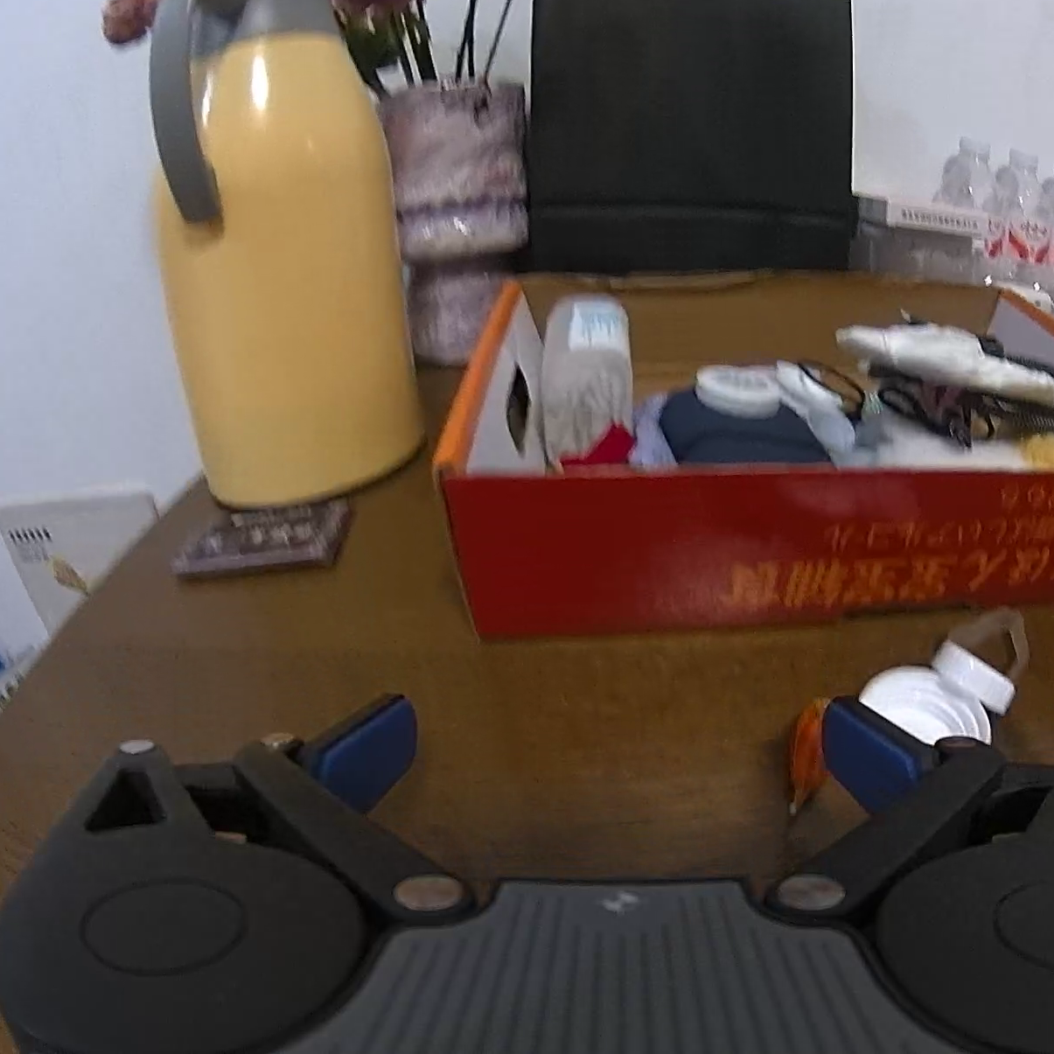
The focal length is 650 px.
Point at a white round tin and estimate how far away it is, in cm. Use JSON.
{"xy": [740, 390], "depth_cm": 28.9}
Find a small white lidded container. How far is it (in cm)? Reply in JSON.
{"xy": [945, 696], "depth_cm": 17.4}
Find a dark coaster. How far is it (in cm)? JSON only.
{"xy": [263, 539], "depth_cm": 28.1}
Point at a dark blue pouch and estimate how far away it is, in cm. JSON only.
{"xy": [736, 434], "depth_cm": 26.7}
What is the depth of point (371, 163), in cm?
27.6
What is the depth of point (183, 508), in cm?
32.1
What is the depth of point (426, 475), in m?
0.341
